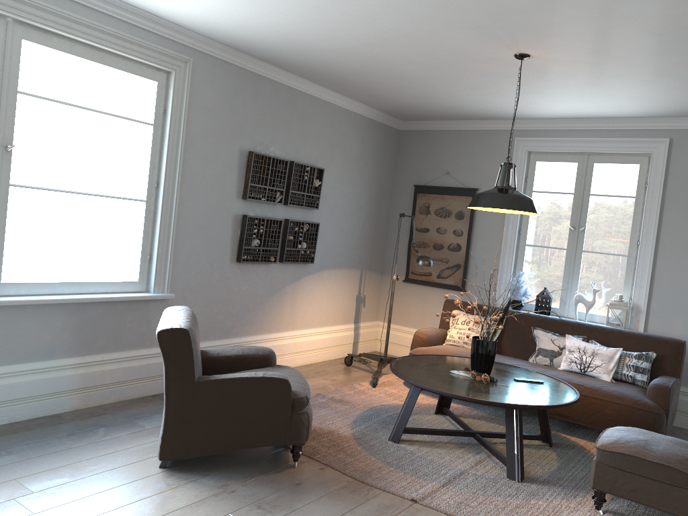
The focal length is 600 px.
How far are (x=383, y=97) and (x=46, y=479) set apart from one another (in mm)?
4326

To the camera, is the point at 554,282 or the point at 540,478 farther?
the point at 554,282

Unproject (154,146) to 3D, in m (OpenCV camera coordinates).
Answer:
(-1.39, -0.79, 4.38)

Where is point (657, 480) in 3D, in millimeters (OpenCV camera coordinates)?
(1628, 1173, 3094)

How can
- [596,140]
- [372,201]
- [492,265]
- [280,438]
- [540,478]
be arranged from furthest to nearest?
[372,201], [492,265], [596,140], [540,478], [280,438]

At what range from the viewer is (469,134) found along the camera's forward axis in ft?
21.5

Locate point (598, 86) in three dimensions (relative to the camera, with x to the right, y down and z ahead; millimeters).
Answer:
(1983, -1305, 4634)

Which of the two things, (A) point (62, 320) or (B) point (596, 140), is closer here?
(A) point (62, 320)

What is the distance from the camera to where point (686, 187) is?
17.5 ft

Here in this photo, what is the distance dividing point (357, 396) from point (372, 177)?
105 inches

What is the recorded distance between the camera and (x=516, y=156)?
6225 mm

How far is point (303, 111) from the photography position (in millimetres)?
5630

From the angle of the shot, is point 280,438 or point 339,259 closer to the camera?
point 280,438

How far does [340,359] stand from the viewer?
6.46m

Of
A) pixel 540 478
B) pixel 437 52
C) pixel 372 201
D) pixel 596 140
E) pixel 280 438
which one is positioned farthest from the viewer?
pixel 372 201

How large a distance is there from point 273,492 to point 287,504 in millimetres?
144

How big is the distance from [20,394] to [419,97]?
162 inches

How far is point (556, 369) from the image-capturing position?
5039 millimetres

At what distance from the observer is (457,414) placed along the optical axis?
192 inches

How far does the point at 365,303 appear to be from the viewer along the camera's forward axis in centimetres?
692

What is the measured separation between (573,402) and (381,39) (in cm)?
272

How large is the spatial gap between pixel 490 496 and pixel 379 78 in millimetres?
3422

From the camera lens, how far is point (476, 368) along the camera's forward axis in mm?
4176
